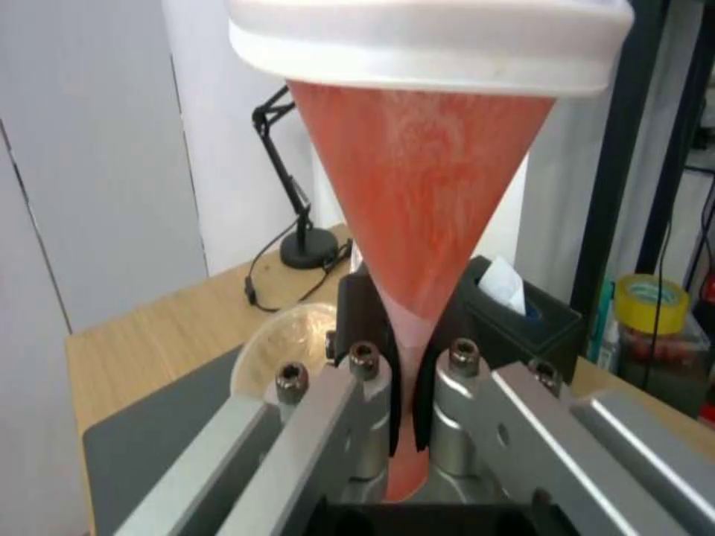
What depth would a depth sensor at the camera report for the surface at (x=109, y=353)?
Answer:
63.5cm
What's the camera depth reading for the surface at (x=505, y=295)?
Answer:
56.7cm
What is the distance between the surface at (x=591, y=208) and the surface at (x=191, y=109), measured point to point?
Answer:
105.1cm
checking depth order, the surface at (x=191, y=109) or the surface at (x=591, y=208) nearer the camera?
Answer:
The surface at (x=591, y=208)
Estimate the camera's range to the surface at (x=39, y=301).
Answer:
97.2cm
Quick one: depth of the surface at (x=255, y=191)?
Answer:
121.2cm
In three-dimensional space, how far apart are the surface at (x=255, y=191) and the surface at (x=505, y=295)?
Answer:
89.4cm
